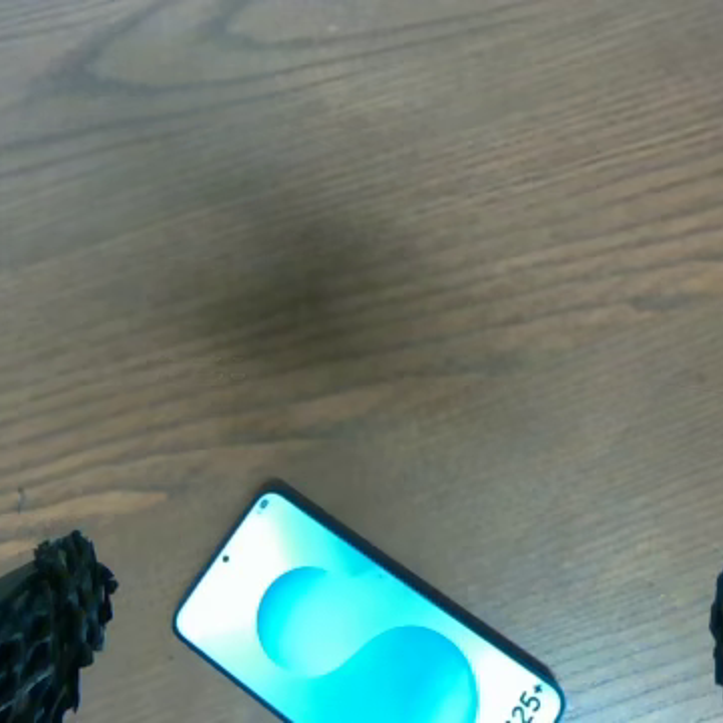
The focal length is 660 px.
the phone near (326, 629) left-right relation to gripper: left
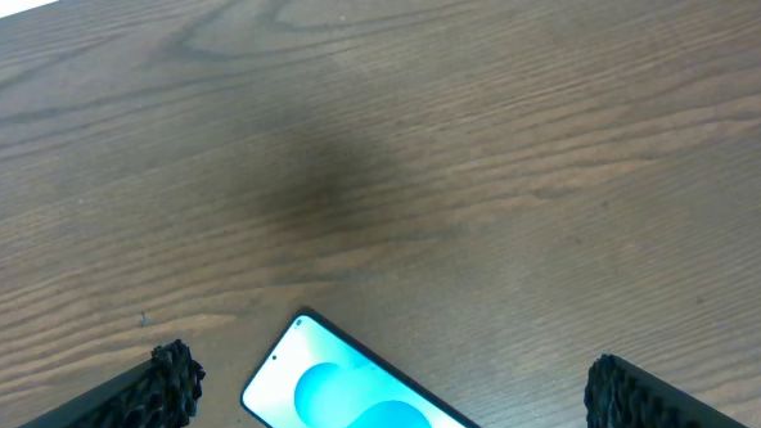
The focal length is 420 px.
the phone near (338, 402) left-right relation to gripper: left
